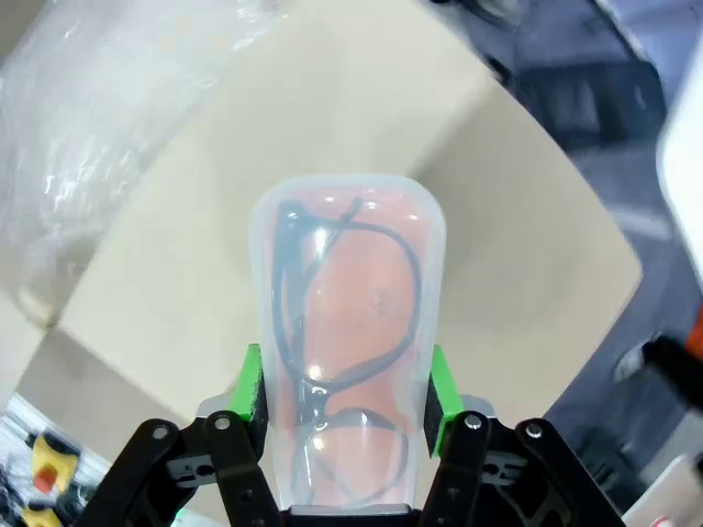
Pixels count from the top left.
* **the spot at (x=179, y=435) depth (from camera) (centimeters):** 9.2
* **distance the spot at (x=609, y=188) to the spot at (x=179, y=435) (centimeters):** 156.3
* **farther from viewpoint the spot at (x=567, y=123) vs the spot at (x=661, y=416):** spot at (x=661, y=416)
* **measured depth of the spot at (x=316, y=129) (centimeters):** 23.1
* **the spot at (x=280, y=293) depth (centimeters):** 11.9
